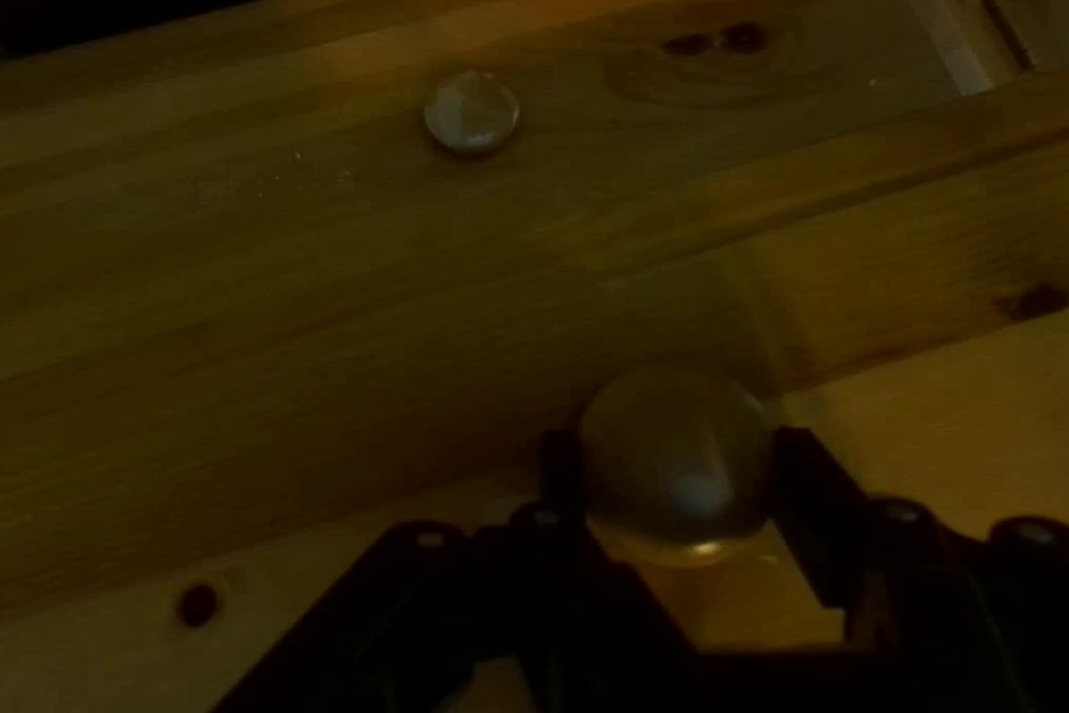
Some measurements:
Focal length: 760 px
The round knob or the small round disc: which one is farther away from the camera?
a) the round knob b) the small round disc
b) the small round disc
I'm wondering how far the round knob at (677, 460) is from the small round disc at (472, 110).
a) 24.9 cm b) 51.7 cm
a) 24.9 cm
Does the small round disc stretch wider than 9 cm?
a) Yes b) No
b) No
